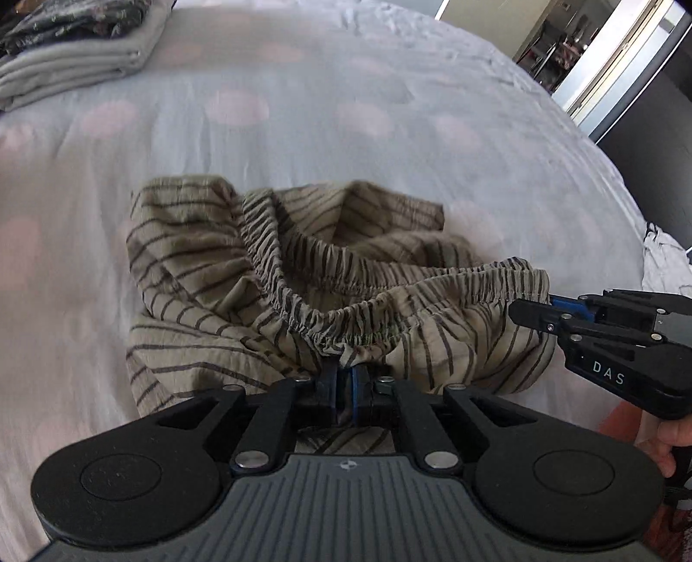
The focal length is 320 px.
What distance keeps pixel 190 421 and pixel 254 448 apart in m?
0.03

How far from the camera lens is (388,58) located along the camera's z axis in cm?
47.4

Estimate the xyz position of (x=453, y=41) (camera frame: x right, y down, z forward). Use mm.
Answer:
(319, -744, 728)

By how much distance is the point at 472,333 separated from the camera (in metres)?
0.16

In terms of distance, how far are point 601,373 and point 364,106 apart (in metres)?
0.38

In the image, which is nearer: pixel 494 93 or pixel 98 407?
pixel 98 407

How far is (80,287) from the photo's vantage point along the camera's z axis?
0.555 feet

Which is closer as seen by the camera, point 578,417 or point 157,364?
point 157,364

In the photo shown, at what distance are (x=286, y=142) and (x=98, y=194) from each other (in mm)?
182

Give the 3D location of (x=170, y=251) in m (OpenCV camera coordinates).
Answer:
(-0.083, -0.017, 0.134)

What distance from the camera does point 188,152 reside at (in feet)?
0.81

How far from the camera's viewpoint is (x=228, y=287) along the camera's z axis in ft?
0.46

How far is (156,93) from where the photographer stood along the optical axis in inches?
10.68

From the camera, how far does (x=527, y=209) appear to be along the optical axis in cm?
36.5

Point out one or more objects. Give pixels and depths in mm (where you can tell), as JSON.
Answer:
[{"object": "bed", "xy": [328, 113], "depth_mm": 329}, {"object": "open doorway", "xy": [613, 65]}]

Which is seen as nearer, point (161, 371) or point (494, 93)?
point (161, 371)

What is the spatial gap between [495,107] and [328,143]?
0.42 m

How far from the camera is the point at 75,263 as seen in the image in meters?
0.17
